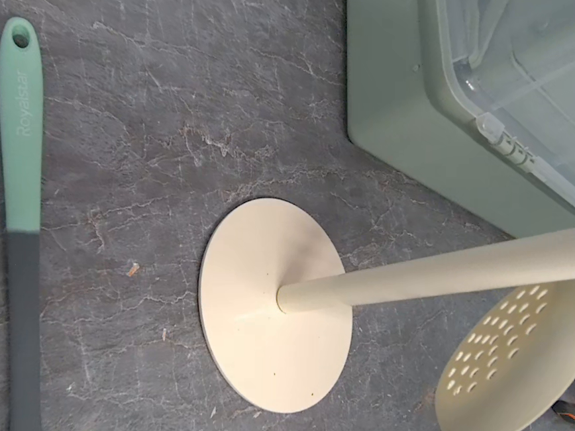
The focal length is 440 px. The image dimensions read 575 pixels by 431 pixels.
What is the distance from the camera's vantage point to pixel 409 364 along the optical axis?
0.402m

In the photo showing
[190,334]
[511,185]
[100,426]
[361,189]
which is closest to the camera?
[100,426]

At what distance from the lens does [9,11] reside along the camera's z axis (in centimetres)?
23.6

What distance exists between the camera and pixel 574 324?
193 millimetres

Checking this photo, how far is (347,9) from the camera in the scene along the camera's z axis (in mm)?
462

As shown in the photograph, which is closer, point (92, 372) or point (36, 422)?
point (36, 422)

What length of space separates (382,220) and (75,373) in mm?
299

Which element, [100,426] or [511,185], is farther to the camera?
[511,185]

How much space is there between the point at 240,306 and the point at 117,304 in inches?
3.23

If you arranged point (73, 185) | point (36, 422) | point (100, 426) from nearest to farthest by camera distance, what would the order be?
1. point (36, 422)
2. point (100, 426)
3. point (73, 185)

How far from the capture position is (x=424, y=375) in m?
0.413

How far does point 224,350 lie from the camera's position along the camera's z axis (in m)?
0.272

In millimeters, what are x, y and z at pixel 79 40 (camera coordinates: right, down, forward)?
(-128, -99, 261)

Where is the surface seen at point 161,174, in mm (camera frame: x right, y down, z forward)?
(-81, -24, 277)

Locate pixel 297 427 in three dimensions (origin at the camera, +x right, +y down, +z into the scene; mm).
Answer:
(5, 135, 299)

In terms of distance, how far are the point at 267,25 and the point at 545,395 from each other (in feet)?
1.045

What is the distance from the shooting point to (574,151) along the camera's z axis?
1.310ft

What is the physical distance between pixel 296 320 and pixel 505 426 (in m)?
0.153

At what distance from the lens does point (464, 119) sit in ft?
1.137

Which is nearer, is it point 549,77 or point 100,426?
point 100,426

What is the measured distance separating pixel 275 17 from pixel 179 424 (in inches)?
12.46

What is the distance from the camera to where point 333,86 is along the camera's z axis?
1.405ft

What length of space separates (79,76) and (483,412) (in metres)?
0.266
